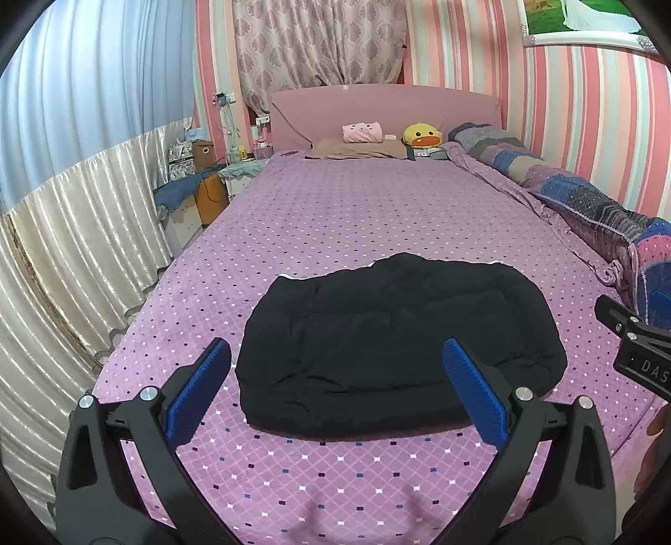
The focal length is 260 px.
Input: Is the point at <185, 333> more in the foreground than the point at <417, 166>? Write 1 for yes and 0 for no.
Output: 1
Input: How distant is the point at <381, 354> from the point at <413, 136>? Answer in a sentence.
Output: The estimated distance from the point at <381, 354> to the point at <413, 136> is 70.0 inches.
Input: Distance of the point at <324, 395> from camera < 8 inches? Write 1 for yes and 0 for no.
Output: 0
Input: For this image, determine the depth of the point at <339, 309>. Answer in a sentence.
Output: In camera coordinates, the point at <339, 309> has a depth of 16.2 inches.
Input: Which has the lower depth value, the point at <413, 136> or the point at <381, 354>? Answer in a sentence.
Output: Of the point at <413, 136> and the point at <381, 354>, the lower depth value goes to the point at <381, 354>.
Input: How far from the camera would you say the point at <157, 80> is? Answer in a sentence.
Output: The photo places the point at <157, 80> at a depth of 48.2 inches.
